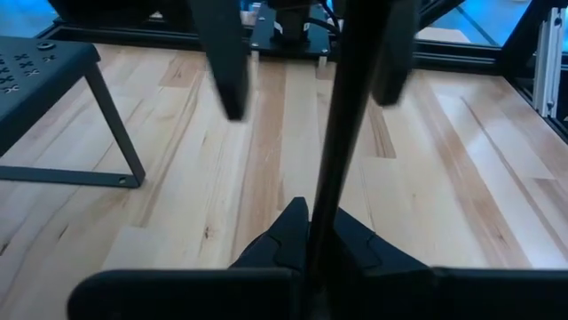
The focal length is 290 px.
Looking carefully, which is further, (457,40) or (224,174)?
(457,40)

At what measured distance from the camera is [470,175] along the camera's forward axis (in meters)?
0.33

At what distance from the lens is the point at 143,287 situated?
0.04 metres

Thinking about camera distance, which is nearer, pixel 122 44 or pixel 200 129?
pixel 200 129

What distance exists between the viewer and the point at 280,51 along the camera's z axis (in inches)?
18.35

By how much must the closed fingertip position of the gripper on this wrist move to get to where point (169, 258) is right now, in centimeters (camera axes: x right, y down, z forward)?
(-10.7, 6.0, 12.8)

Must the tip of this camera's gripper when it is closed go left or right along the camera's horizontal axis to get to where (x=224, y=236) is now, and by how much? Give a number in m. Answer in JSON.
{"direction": "left", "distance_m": 0.064}

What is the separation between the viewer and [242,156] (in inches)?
12.78

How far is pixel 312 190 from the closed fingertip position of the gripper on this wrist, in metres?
0.19

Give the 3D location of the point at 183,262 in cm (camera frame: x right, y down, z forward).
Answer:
(-8.5, 8.2, 23.6)

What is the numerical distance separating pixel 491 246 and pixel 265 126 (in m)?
0.27

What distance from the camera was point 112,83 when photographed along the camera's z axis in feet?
1.35

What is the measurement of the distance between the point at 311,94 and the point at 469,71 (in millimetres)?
299

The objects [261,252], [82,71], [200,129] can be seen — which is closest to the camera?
[261,252]

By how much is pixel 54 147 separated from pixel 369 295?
381 mm

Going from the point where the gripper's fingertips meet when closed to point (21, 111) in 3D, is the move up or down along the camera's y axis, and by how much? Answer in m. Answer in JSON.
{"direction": "up", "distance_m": 0.045}

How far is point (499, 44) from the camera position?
19.97 inches

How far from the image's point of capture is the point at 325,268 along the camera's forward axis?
0.09 metres

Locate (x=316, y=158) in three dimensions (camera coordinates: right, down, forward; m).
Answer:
(0.035, -0.005, 0.330)

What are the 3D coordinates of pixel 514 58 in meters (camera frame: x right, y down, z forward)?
(0.379, -0.175, 0.472)

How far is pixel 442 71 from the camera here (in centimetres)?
49.5

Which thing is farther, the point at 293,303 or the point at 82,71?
the point at 82,71

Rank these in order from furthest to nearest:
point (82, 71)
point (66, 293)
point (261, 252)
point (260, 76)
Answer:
point (260, 76), point (66, 293), point (82, 71), point (261, 252)

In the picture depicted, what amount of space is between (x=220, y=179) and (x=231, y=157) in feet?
0.11

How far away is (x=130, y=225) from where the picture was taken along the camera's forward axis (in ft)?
0.84

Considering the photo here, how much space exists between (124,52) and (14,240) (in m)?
0.35

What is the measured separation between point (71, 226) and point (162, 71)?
10.75 inches
